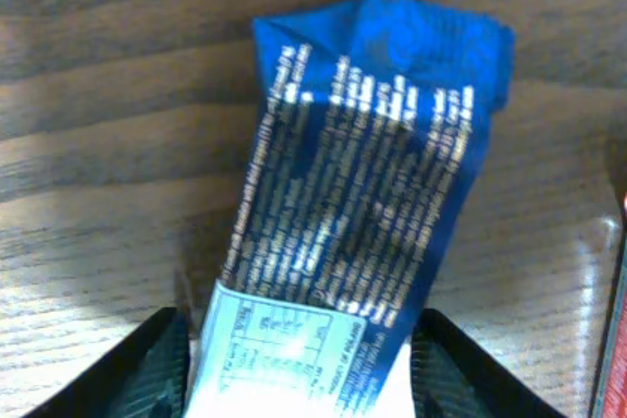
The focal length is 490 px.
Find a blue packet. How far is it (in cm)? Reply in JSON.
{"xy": [386, 68], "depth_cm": 7.1}
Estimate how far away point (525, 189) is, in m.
0.088
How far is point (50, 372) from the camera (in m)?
0.104
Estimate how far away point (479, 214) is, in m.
0.090
